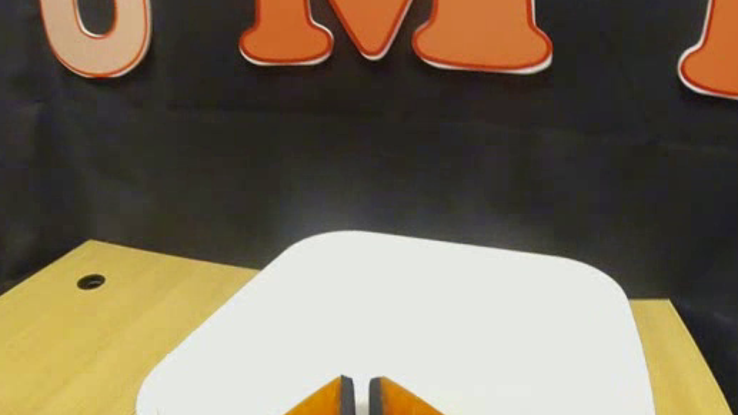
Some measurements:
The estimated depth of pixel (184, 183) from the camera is 66.3 cm.
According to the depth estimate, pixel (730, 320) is 51.5 cm from the camera.
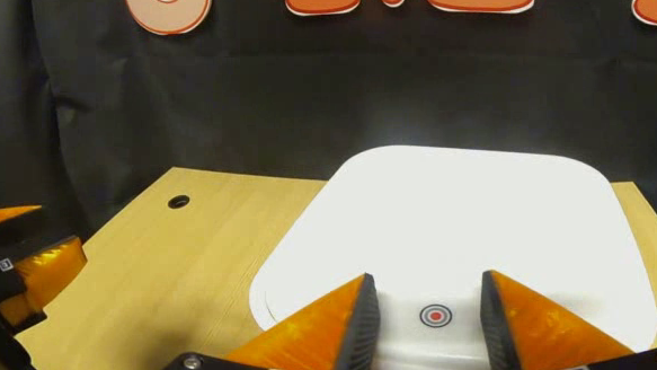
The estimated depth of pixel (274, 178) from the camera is 81.2 cm.
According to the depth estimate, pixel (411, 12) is 41.7 cm from the camera.
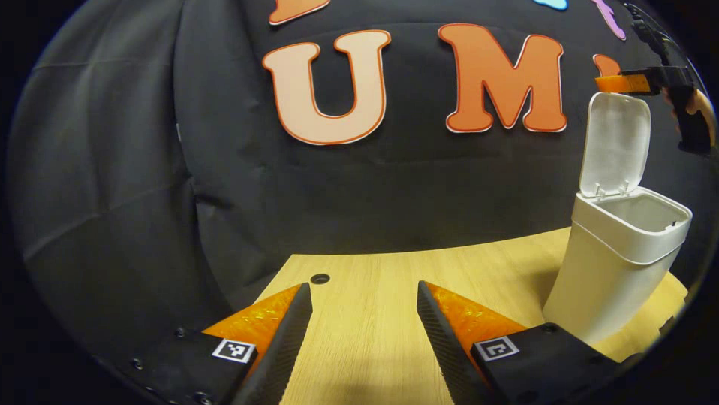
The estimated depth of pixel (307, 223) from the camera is 67.5 cm.
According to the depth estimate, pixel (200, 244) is 52.8 cm from the camera.
